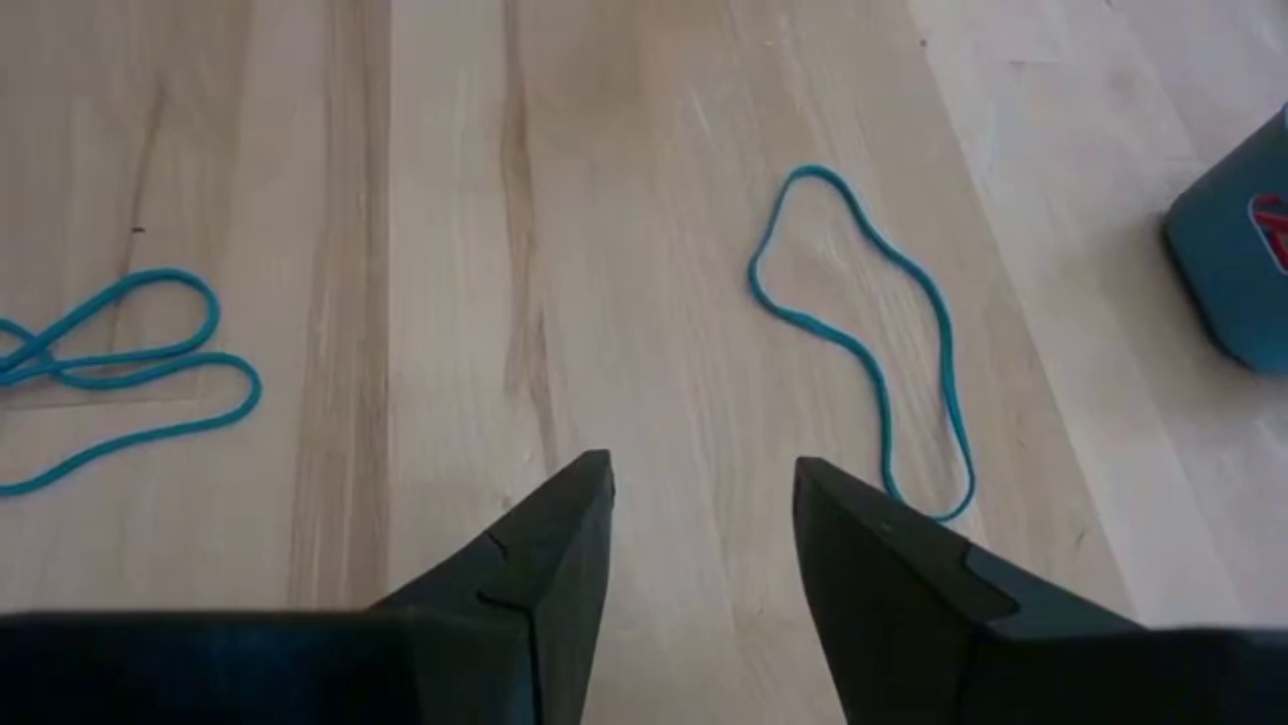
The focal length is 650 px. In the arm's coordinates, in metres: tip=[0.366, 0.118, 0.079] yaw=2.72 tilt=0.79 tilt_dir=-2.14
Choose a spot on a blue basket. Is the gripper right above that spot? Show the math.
Blue basket: pixel (1222, 218)
Where the gripper would land: (639, 554)
Gap right in the image ≈ 0.234 m
Gap up in the image ≈ 0.133 m
Image right, in the arm's axes = (cos(yaw), sin(yaw)) = (cos(2.72), sin(2.72)) = (-0.912, 0.409)
Image up, in the arm's axes = (-sin(yaw), cos(yaw)) = (-0.409, -0.912)
Move = gap right × image right + gap up × image up = 0.234 × (-0.912, 0.409) + 0.133 × (-0.409, -0.912) = (-0.268, -0.026) m
Target = tip + move = (0.366, 0.118) + (-0.268, -0.026) = (0.098, 0.092) m
Length of the move = √((-0.268)² + (-0.026)²) = 0.269 m
Lined up (within 0.02 m)? 0.269 ≥ 0.02, so no
